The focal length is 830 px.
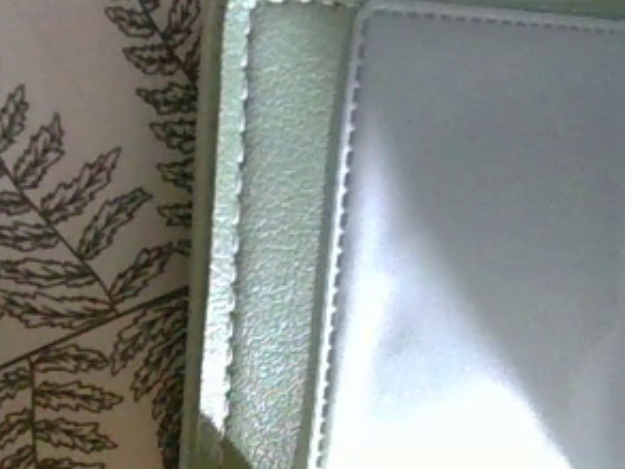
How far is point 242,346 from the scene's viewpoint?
88 mm

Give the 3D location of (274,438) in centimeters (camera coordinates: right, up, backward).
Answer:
(-0.4, -2.3, -9.2)

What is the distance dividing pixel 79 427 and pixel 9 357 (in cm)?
1.1

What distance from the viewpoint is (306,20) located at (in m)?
0.085

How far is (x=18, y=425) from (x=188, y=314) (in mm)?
20

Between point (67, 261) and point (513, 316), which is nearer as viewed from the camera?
point (67, 261)

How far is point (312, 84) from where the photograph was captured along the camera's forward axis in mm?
86

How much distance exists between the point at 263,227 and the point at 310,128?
11mm

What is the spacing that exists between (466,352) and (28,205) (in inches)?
2.17

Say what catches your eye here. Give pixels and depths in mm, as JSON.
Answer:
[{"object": "card holder", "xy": [282, 201], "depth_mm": 88}]

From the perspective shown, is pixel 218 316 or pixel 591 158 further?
pixel 591 158

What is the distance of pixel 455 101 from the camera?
0.095 meters

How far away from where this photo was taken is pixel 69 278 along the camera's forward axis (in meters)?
0.080

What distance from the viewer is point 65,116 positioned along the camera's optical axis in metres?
0.077

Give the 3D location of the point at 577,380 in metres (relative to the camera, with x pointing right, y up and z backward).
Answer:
(0.036, -0.020, -0.114)

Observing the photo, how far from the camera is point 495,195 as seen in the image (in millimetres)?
101

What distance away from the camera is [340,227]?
3.59 inches
